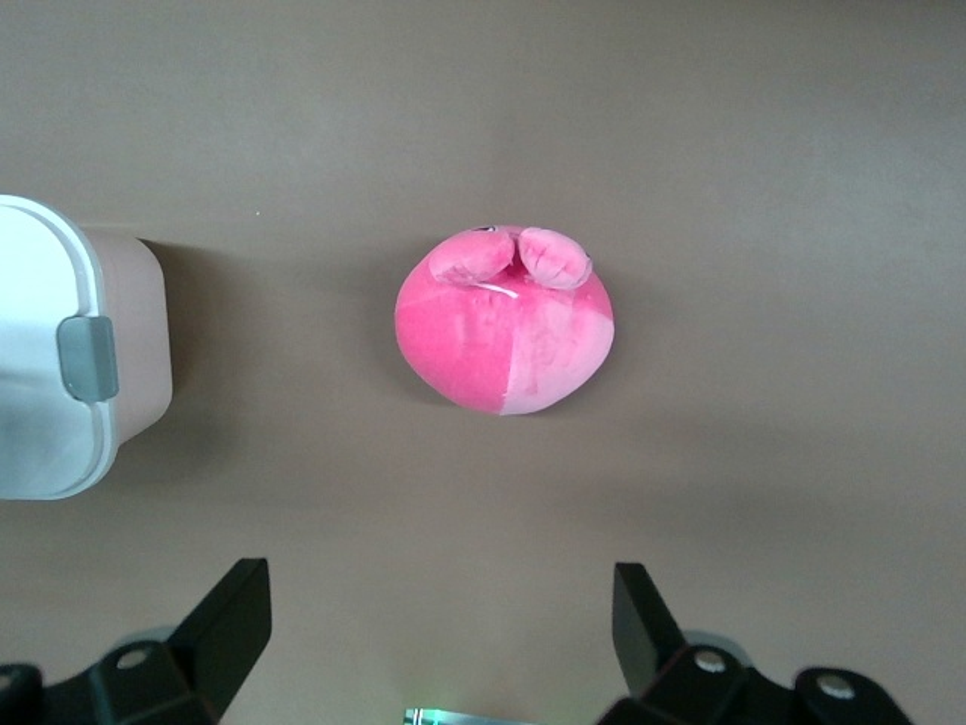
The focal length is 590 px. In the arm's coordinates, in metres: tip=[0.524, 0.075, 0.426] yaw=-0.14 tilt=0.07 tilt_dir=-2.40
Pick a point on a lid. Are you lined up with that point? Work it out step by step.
Lid: pixel (58, 366)
Spot straight below the gripper: (486, 376)
Offset right in the picture: about -0.322 m
Offset up in the picture: about 0.015 m
Picture right, in the arm's axes = (cos(yaw), sin(yaw)) = (cos(-0.14), sin(-0.14)) = (0.990, -0.140)
Picture up, in the arm's axes = (-sin(yaw), cos(yaw)) = (0.140, 0.990)
Move = offset right * picture right + offset up * picture up = -0.322 * (0.990, -0.140) + 0.015 * (0.140, 0.990) = (-0.317, 0.060) m
New position = tip + move = (0.524, 0.075) + (-0.317, 0.060) = (0.207, 0.135) m
Length of the move = sqrt((-0.317)^2 + 0.060^2) = 0.323 m
Lined up (within 0.02 m)? 0.323 >= 0.02, so no
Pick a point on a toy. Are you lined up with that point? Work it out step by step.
Toy: pixel (504, 316)
Spot straight below the gripper: (486, 376)
Offset right in the picture: about 0.015 m
Offset up in the picture: about 0.047 m
Picture right, in the arm's axes = (cos(yaw), sin(yaw)) = (cos(-0.14), sin(-0.14)) = (0.990, -0.140)
Picture up, in the arm's axes = (-sin(yaw), cos(yaw)) = (0.140, 0.990)
Move = offset right * picture right + offset up * picture up = 0.015 * (0.990, -0.140) + 0.047 * (0.140, 0.990) = (0.021, 0.044) m
New position = tip + move = (0.524, 0.075) + (0.021, 0.044) = (0.545, 0.119) m
Length of the move = sqrt(0.021^2 + 0.044^2) = 0.049 m
Lined up (within 0.02 m)? 0.049 >= 0.02, so no
